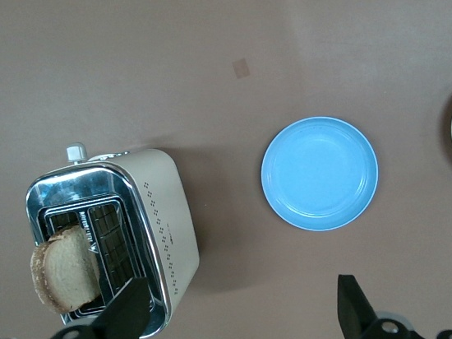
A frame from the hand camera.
Which side edge of the image, left or right, would the plate @ (x=320, y=165) reach first if pushed sideways along the shortest route out?
[A] left
[B] right
-> [B] right
If the photo were flipped horizontally, which side would the plate @ (x=320, y=165) be on, left or right?
[A] left
[B] right
-> [A] left
